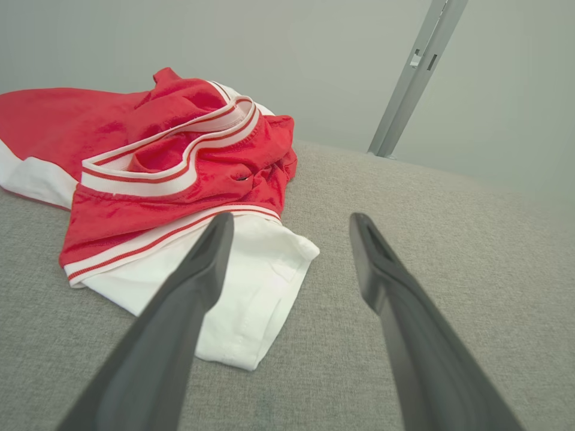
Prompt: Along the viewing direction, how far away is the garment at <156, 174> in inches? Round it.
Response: About 8 inches

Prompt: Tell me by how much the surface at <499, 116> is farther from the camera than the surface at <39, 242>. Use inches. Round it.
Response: About 21 inches

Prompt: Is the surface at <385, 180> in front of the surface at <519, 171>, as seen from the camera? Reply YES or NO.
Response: YES

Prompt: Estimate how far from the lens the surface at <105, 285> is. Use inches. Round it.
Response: About 7 inches

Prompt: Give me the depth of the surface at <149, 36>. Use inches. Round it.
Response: About 24 inches

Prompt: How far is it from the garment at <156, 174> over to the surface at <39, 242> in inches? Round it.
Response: About 4 inches

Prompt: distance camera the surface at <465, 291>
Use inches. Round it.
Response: About 10 inches

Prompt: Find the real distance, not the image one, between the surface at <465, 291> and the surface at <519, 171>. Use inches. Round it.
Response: About 32 inches

